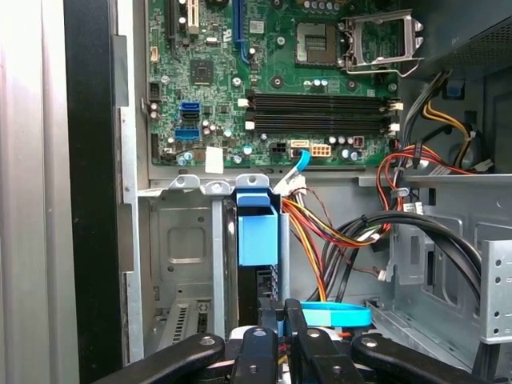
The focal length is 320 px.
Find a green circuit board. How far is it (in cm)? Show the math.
Position in the image: (198, 66)
Edges: (149, 83), (396, 83)
Span in the image = 396 - 149 = 247 px
Real span ≈ 24.5 cm
Depth = focal length · real span / span in the image = 320 · 24.5 / 247 = 31.7 cm
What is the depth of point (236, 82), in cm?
30.4
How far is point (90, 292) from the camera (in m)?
0.14
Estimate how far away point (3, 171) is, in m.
0.30
